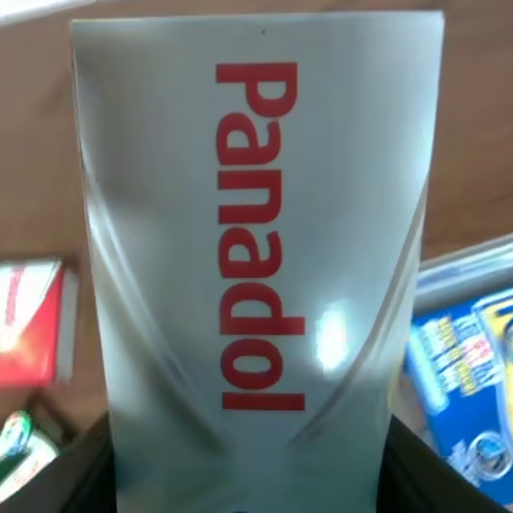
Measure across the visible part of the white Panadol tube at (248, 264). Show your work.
True size ≈ 4.7 cm
Endpoints: (92, 268), (418, 261)
Size in pixels = sqrt((418 - 92)^2 + (268 - 261)^2) = 326 px
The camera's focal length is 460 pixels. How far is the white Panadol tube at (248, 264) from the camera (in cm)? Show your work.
Distance = focal length * true size / size in pixels = 460 * 4.7 / 326 = 6.6 cm
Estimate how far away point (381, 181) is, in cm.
6.2
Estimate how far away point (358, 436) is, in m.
0.07
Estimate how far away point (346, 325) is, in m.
0.07
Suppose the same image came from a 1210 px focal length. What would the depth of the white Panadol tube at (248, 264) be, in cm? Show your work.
Distance = focal length * true size / size in pixels = 1210 * 4.7 / 326 = 17.4 cm
